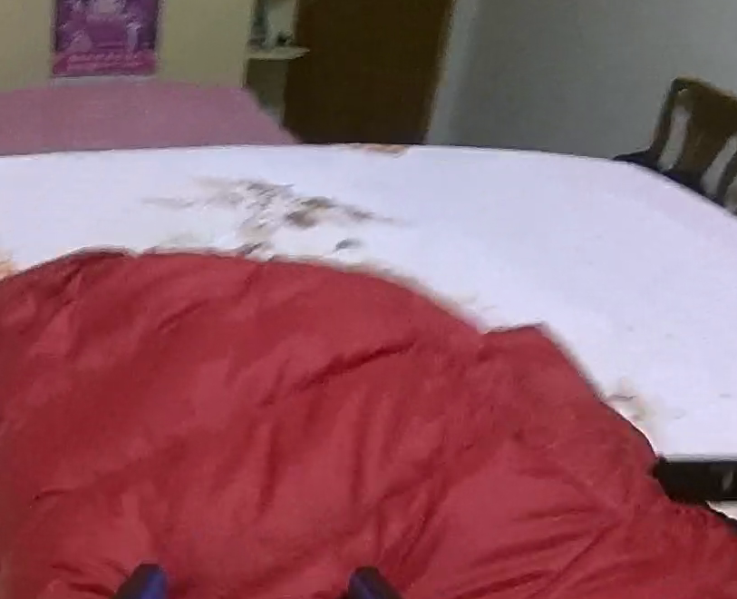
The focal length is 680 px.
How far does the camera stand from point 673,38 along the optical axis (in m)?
2.08

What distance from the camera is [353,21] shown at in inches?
111.43

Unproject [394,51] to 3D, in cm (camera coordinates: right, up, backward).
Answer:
(15.0, 115.2, -299.1)

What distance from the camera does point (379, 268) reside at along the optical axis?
416 millimetres

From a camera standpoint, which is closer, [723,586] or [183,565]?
[183,565]

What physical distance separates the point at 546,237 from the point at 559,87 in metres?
2.33

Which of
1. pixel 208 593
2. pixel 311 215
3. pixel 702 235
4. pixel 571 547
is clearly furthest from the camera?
pixel 702 235

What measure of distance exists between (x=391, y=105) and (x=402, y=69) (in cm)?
18.7

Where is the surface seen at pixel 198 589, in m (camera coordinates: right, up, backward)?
(-0.034, -0.059, -0.127)

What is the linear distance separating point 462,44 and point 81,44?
177.4cm

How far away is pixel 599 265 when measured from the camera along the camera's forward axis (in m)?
0.51

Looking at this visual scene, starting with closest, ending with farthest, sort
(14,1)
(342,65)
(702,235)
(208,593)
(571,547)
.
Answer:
(208,593)
(571,547)
(702,235)
(14,1)
(342,65)

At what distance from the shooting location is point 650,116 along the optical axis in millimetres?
2229

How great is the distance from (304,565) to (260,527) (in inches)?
0.49

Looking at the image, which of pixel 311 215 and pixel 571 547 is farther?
pixel 311 215

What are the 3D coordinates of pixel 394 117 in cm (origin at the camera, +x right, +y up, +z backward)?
(14.2, 87.2, -316.6)

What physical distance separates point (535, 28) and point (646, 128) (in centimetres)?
72.4

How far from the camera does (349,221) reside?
0.47 meters

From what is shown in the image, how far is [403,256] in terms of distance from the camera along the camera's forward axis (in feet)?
1.44

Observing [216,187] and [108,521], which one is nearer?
[108,521]

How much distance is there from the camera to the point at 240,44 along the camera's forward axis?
2.32 m

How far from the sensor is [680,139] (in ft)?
6.84

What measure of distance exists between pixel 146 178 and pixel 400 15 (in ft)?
8.97
